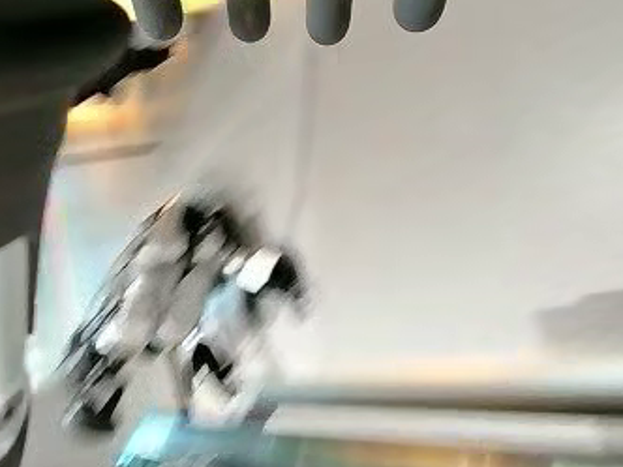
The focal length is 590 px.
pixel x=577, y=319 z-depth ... 30.9 cm
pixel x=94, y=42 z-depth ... 7.0 cm
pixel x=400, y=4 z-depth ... 15.9 cm
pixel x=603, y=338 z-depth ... 29.8 cm
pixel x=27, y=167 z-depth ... 8.1 cm
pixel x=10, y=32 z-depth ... 6.2 cm
